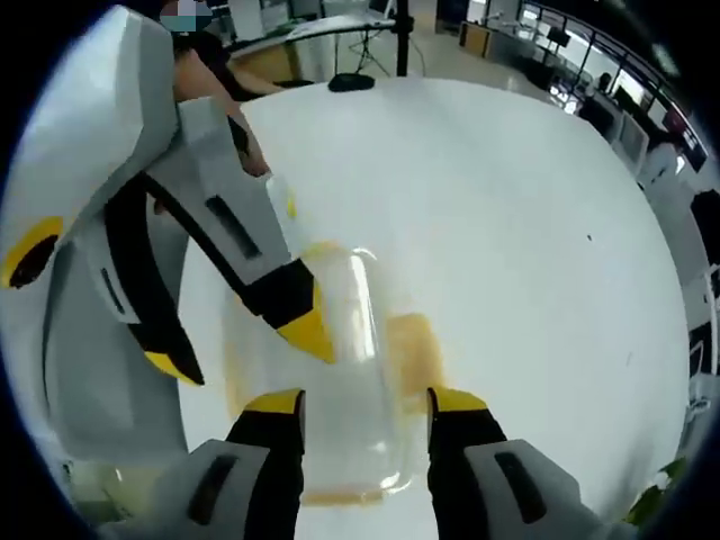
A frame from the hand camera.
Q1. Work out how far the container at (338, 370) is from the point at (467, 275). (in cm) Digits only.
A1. 15.8

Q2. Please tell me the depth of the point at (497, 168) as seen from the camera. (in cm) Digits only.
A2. 29.3

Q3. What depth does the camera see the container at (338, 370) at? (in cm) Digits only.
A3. 19.9

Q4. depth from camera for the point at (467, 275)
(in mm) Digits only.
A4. 230

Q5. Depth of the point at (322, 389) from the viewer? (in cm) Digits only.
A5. 19.3

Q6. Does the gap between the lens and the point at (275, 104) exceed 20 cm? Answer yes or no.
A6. yes

